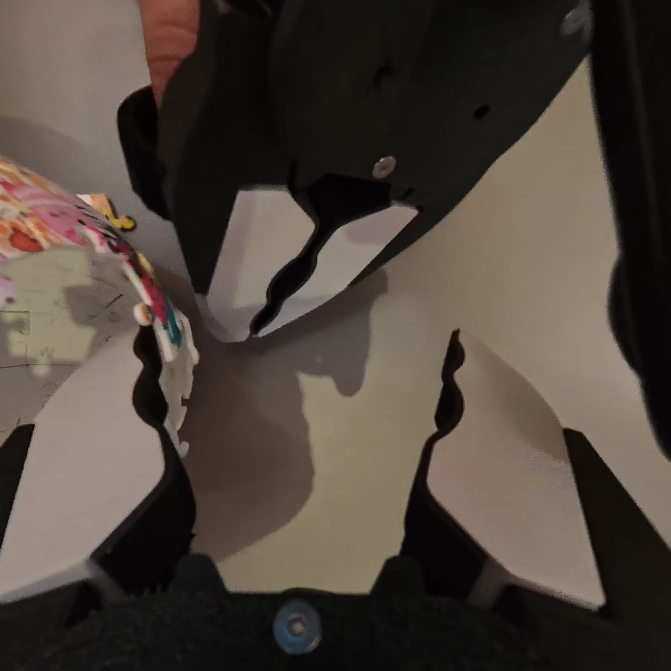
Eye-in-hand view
<question>How far back from the lens is pixel <55, 117>?</question>
<answer>15.5 centimeters</answer>
<question>Pixel <373, 43> — depth?</question>
<answer>6.8 centimeters</answer>
<question>I wonder if pixel <201, 358> is further away from the camera than pixel <34, 446>. (Y/N)</question>
<answer>Y</answer>
<question>Camera distance of pixel <252, 488>?</question>
<answer>19.0 centimeters</answer>
